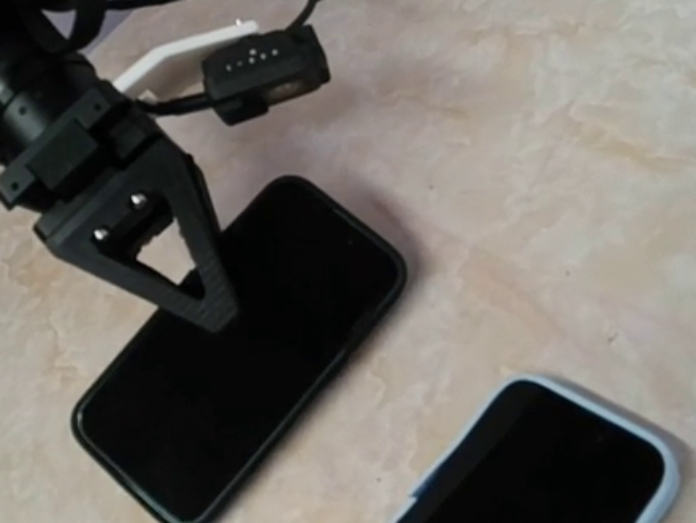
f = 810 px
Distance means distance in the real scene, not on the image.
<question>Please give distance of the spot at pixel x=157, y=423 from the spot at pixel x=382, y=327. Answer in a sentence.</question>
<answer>It's about 10.7 centimetres.</answer>
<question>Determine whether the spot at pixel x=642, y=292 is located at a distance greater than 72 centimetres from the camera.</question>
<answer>no</answer>
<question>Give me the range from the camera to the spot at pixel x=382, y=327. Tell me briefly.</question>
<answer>34.8 centimetres or so.</answer>
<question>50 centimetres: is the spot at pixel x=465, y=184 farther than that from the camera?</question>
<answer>no</answer>
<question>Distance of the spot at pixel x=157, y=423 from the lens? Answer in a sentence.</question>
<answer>I'd estimate 34.3 centimetres.</answer>
